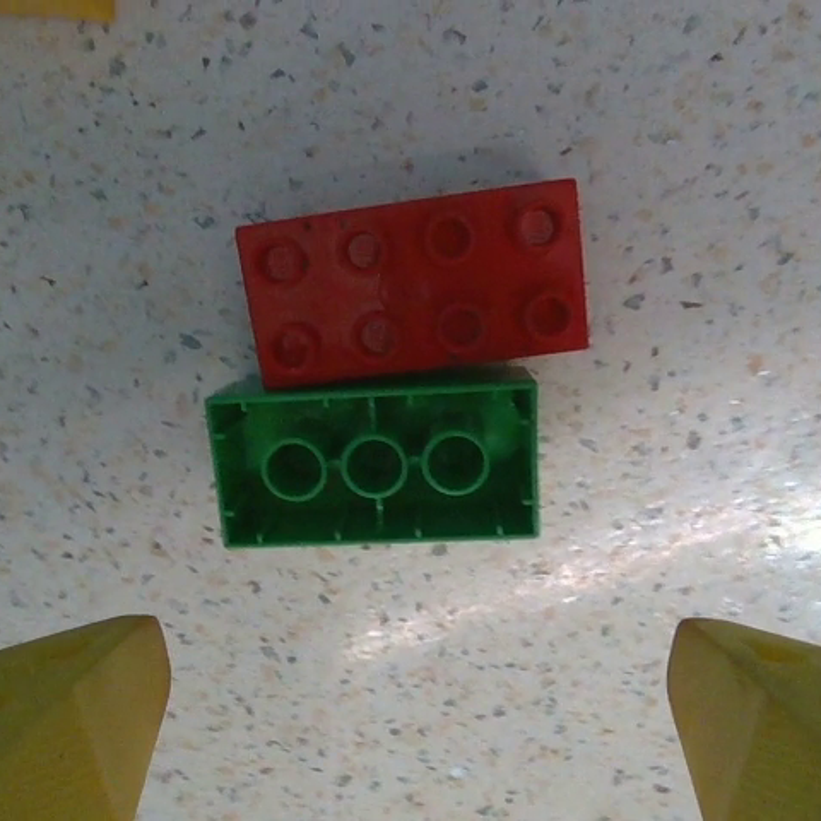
Straight-line range from the fingertips to the green brick at pixel 373,464: 5 cm.
The axial distance from the jaws to the red brick at pixel 414,283 is 5 cm.
For pointing at the red brick at pixel 414,283, the required shift in the wrist image is up.
